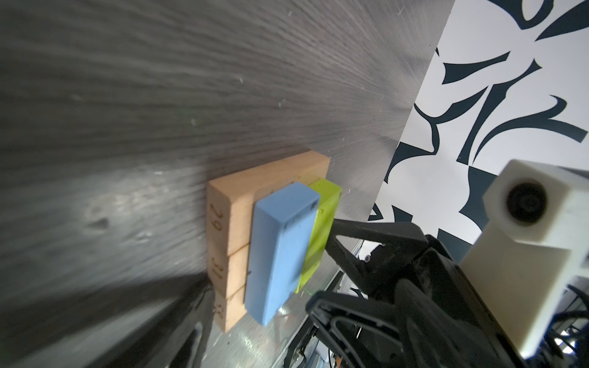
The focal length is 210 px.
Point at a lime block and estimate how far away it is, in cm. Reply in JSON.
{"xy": [321, 223], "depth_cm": 11.4}
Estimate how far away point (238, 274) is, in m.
0.091
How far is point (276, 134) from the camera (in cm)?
10.0
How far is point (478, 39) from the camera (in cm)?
43.6
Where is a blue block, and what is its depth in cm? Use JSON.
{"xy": [280, 242], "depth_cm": 8.1}
